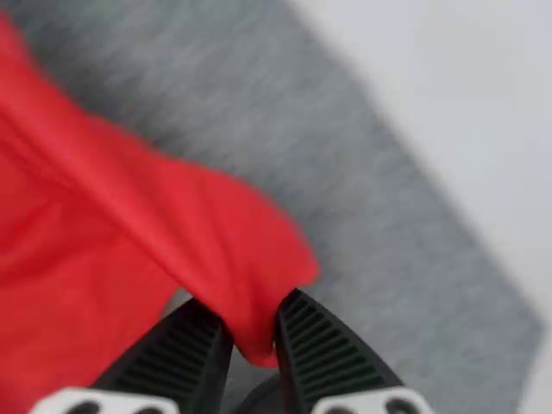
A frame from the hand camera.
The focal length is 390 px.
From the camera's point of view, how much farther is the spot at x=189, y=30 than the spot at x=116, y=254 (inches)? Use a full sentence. Seen from the camera, the spot at x=189, y=30 lies further off than the spot at x=116, y=254 by about 2.0 in.
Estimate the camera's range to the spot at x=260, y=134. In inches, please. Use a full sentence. The camera sees the spot at x=260, y=134 at a depth of 11.3 in.
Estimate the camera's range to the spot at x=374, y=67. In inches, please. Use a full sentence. Measured from the camera, the spot at x=374, y=67 is 12.7 in away.
